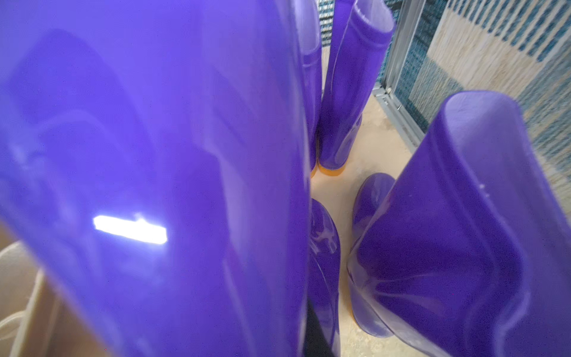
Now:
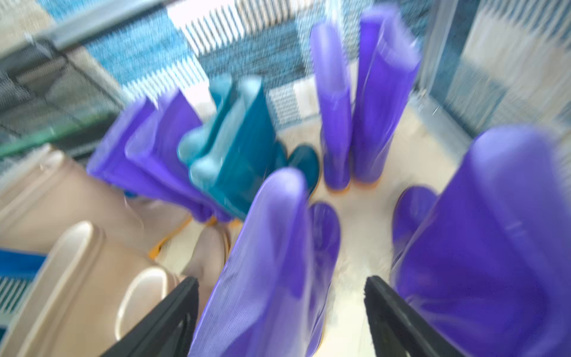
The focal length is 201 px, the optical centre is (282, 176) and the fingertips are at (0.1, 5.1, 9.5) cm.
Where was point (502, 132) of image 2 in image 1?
[471, 96]
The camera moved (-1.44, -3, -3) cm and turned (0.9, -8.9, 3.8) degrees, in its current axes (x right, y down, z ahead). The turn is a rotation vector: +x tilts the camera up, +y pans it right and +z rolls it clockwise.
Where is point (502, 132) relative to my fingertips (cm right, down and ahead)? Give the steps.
In image 1: (471, 96)
Lens distortion: small
With the camera's turn undone = (471, 96) rotated by (-0.9, 8.9, -3.8) degrees = (531, 70)
Shift in y = 70 − 132 = -62 px
Pixels from centre = 70 − 176 = -106 px
Depth = (focal length × move down − pixels from centre × move ahead) ÷ shift = (201 × (-3) − (-106) × (-3)) ÷ (-62) = (-603 − 318) ÷ (-62) = -921 ÷ (-62) = 14.9 cm
Right of the camera ≈ 16.4 cm
Down from the camera ≈ -3.1 cm
Offset = (right, down, depth) − fingertips = (16.4, -3.1, 14.9) − (0.1, 5.1, 9.5) = (16.3, -8.2, 5.4) cm
Between the fingers? no
